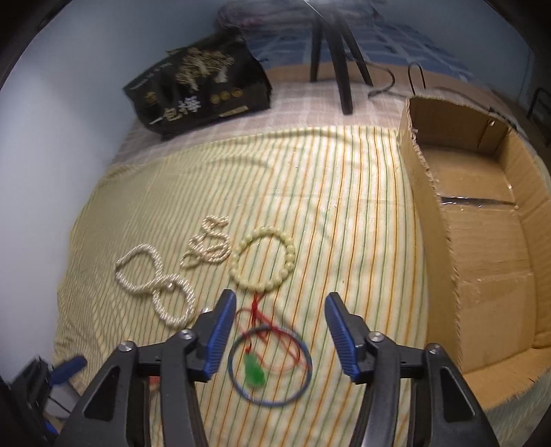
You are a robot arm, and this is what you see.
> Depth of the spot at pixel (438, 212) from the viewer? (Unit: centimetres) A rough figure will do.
10 centimetres.
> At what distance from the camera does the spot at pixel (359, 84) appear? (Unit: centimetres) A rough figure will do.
28 centimetres.
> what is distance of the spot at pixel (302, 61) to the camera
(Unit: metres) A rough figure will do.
0.38 metres.
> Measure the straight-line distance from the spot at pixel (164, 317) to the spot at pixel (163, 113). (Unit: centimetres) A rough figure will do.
33 centimetres.
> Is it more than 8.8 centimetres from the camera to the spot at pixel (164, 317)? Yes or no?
Yes.
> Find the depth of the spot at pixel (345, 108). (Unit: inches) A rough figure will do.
10 inches.
